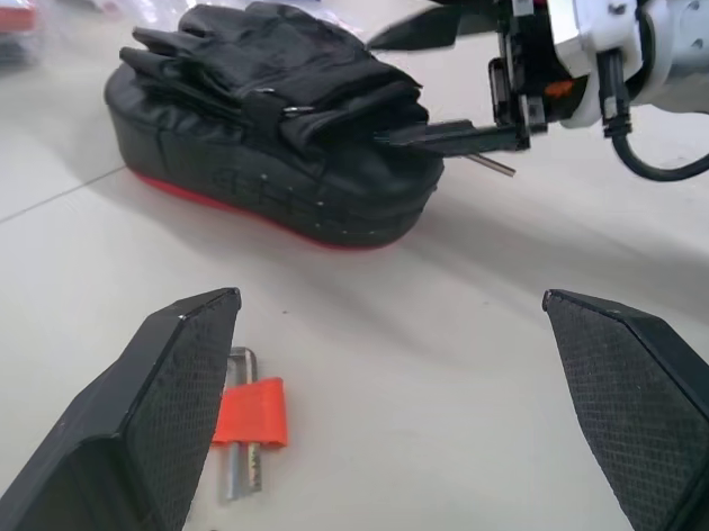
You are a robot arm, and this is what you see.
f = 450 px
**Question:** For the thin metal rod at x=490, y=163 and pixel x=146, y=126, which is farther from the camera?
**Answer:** The thin metal rod at x=490, y=163.

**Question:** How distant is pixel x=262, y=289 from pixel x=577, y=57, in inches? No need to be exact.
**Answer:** Roughly 7 in.

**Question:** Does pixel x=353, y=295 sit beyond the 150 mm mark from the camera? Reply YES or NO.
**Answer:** YES.

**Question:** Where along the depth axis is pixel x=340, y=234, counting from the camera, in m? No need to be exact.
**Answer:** Roughly 0.25 m.

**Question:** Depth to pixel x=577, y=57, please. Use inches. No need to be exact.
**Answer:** Roughly 7 in.

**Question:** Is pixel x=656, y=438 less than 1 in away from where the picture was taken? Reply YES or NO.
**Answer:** NO.

